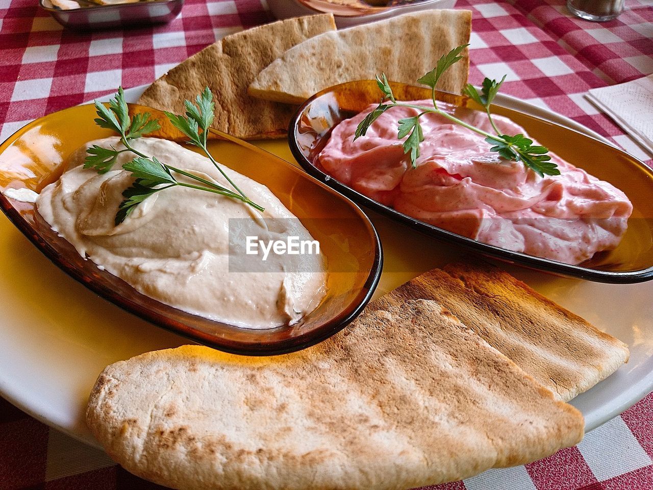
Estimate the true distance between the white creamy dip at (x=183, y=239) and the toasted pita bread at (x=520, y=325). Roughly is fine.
12 centimeters
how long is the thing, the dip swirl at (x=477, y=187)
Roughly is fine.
12 centimeters
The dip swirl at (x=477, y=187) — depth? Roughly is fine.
29 centimeters
